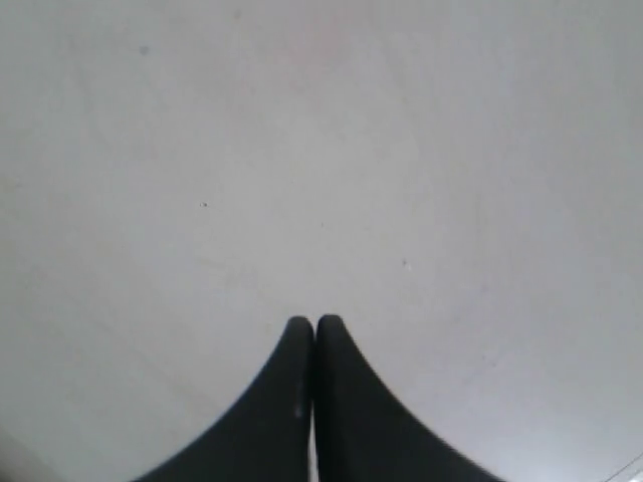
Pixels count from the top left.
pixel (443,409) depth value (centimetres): 36.8
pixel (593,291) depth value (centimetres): 36.9
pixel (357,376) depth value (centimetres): 8.8
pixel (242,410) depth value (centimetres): 7.7
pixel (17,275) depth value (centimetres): 26.9
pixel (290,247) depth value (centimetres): 30.2
